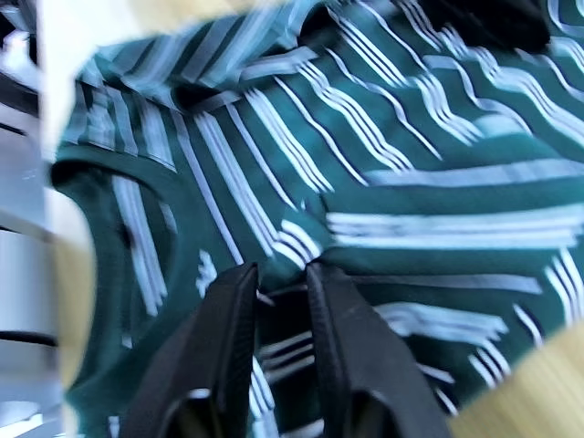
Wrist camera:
Given pixel (469, 141) and pixel (197, 109), return the one farther from the camera.

Pixel (197, 109).

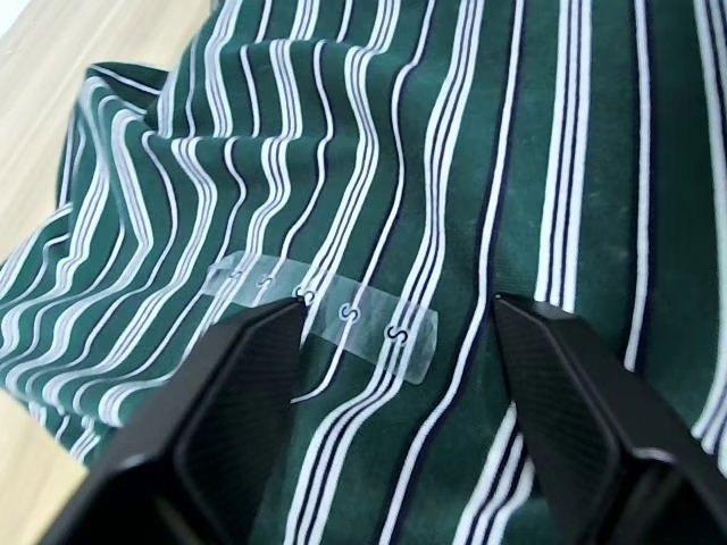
Given pixel (617, 186) and pixel (294, 243), return the one farther from the camera.

Pixel (294, 243).

